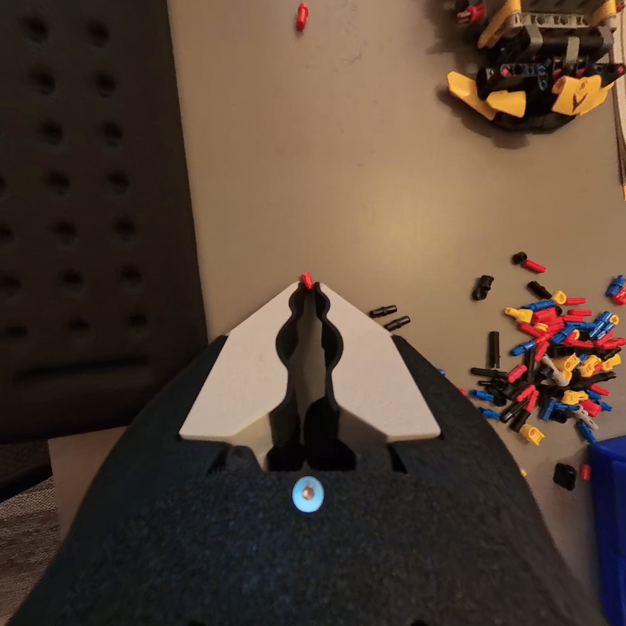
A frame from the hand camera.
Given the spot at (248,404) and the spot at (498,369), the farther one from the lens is the spot at (498,369).
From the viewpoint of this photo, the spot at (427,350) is 169mm away.
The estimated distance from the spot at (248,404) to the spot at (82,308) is 102mm.
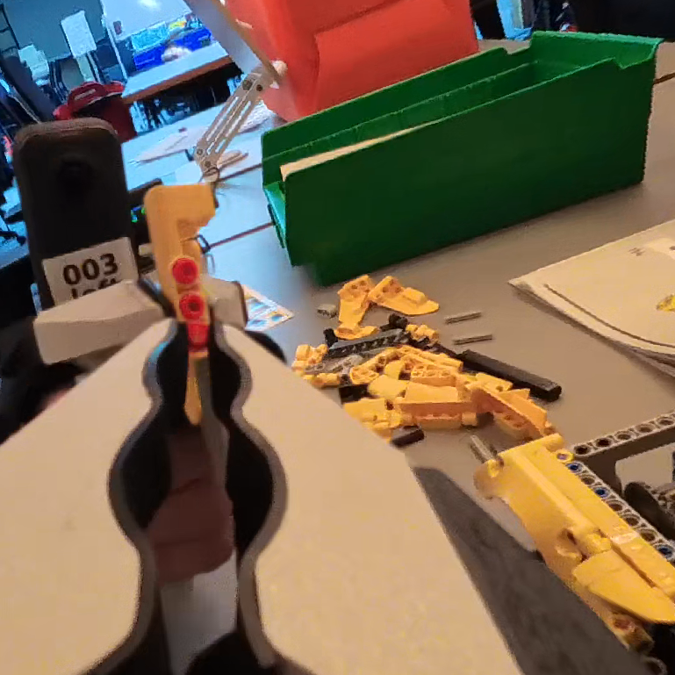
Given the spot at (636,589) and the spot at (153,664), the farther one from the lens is the spot at (636,589).
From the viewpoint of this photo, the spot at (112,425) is 98mm away.
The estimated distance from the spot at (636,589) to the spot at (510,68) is 642mm.
